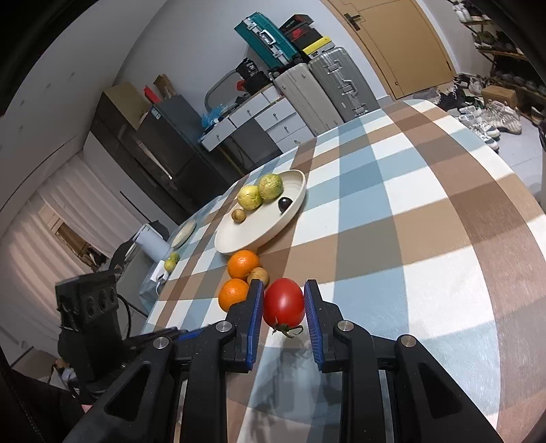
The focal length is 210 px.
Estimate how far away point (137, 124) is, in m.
1.854
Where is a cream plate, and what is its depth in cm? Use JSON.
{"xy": [268, 214], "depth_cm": 36.8}
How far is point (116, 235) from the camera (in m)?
2.662
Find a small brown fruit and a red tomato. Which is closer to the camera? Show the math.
Small brown fruit: at (258, 273), depth ≈ 23.7 cm
Red tomato: at (283, 297), depth ≈ 11.9 cm
Comparison: 11.9 < 23.7
Closer to the camera: red tomato
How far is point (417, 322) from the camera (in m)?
0.116
